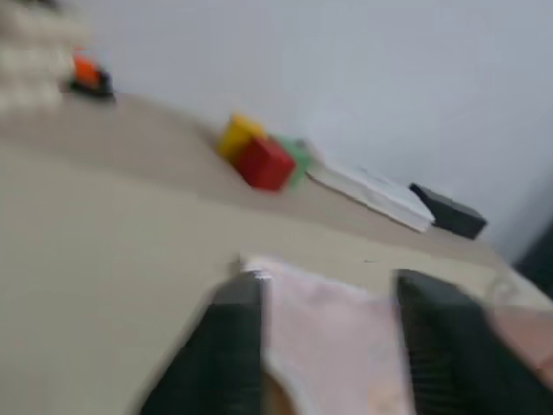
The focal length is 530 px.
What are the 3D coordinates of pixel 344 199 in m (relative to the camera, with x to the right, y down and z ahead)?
(0.089, -0.010, 0.694)

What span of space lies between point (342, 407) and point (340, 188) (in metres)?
0.43

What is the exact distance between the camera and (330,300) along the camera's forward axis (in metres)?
0.39

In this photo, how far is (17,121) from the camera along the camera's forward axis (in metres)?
0.38

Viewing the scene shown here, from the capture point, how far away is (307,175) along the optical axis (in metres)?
0.68

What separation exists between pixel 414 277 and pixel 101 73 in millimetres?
478

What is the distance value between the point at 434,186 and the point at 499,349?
2.899ft

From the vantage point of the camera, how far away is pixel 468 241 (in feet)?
2.85

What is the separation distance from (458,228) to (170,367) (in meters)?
0.83

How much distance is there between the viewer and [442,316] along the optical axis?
81mm

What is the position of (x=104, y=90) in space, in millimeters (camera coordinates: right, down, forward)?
(-163, -110, 500)

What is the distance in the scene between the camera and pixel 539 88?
904 millimetres

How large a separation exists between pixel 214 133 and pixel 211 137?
1.6cm

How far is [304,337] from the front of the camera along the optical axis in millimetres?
319

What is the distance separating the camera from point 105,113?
494 millimetres

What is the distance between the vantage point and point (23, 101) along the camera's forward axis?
1.224 feet

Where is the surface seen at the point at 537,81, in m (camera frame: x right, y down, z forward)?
(0.444, -0.215, 0.894)
